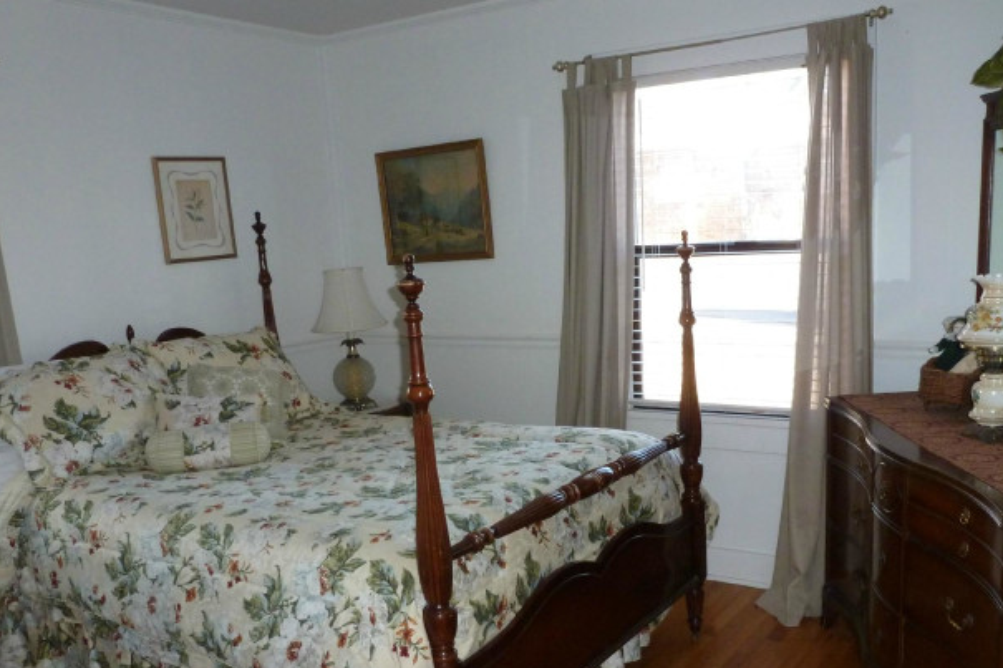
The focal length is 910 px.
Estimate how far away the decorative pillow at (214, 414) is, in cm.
332.0
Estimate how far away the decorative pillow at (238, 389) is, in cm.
349.4
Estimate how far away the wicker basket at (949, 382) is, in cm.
282.3
